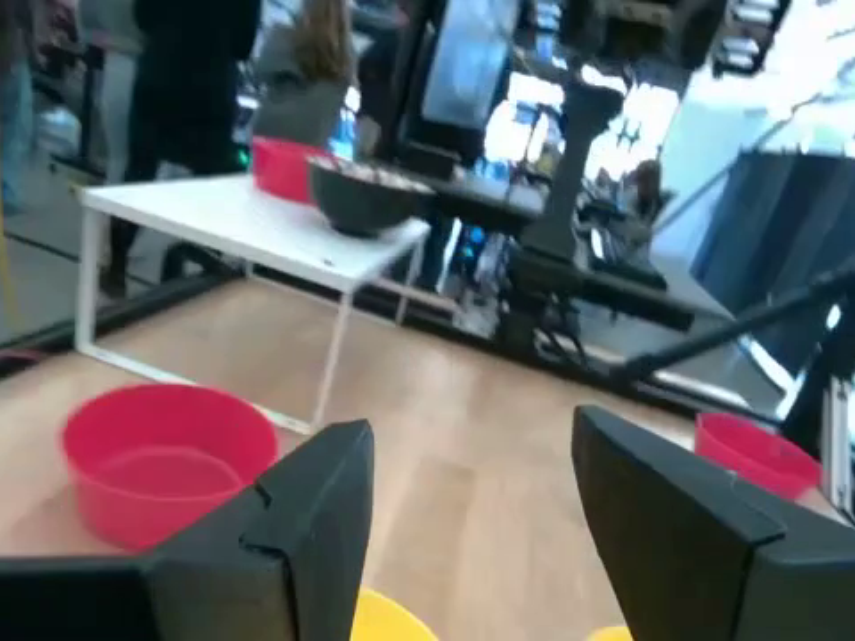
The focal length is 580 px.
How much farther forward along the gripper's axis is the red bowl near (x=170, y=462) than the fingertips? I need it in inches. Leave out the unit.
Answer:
8.9
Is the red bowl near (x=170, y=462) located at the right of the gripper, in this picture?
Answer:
no
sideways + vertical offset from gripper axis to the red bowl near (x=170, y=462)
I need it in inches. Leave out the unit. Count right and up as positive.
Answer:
[-6.7, -6.2]
